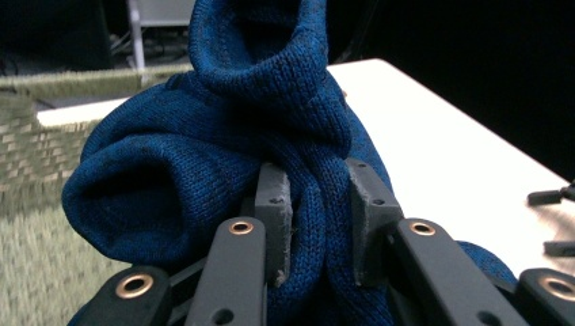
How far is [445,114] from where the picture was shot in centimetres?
63.0

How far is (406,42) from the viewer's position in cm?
111.3

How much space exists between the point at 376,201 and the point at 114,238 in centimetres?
8.5

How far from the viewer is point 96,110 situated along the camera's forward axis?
40.0cm

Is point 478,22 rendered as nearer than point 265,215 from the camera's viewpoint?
No

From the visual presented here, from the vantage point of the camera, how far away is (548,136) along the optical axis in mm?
771

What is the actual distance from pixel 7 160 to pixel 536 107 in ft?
3.52

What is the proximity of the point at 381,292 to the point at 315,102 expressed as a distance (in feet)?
0.19

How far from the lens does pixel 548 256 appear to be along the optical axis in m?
0.40

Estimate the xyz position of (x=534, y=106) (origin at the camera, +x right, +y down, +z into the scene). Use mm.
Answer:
(665, -152, 785)

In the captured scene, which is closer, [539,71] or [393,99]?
[393,99]

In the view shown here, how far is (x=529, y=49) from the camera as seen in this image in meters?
0.77

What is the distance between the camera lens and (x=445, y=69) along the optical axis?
99.2 centimetres

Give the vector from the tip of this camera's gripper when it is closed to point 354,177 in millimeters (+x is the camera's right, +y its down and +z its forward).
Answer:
(11, -3, -22)

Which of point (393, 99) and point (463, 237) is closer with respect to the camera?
point (463, 237)

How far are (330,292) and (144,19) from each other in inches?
68.07

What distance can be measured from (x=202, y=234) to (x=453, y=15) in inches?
44.33

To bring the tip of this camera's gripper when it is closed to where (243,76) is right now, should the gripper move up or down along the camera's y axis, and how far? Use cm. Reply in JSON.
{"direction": "up", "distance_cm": 3.1}

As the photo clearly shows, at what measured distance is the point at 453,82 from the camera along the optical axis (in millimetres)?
973

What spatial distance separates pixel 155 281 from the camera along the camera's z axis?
5.8 cm

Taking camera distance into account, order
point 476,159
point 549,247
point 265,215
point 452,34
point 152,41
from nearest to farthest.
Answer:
point 265,215, point 549,247, point 476,159, point 452,34, point 152,41

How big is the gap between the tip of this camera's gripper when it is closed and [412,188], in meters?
0.37

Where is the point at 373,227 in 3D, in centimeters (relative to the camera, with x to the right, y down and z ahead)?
(2.3, 1.7, 7.8)

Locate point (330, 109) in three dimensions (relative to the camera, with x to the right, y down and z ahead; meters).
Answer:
(0.013, -0.016, 0.088)

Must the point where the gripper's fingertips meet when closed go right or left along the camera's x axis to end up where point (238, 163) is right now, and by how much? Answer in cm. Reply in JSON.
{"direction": "left", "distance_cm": 2.5}

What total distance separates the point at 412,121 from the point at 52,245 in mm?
576

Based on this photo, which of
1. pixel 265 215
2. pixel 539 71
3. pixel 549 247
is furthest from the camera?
pixel 539 71
